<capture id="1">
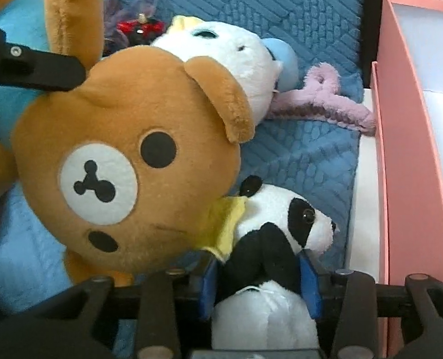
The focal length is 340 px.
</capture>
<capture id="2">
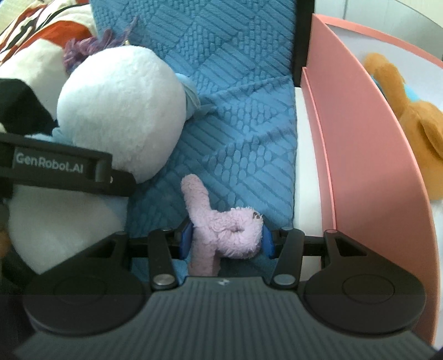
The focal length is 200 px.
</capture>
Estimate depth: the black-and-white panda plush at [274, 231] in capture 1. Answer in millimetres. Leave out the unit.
125
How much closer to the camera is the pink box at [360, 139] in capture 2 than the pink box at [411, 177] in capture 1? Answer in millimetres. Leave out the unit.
57
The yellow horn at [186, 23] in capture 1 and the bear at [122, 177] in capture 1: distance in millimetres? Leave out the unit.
180
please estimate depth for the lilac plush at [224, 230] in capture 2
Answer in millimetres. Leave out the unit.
117
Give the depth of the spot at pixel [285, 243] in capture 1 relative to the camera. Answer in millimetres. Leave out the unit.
122
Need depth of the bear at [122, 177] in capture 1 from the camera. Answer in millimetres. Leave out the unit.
145
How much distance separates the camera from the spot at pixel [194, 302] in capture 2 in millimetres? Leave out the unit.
45
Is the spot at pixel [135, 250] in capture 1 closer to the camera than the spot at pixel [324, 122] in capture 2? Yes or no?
Yes.
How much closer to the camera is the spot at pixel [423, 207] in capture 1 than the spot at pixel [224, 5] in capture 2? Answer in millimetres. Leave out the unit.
72
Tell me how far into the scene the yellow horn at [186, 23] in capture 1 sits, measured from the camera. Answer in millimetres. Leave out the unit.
266
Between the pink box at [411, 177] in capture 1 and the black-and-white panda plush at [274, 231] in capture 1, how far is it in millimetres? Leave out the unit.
93
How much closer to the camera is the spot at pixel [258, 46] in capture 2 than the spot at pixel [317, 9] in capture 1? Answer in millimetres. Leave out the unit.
63
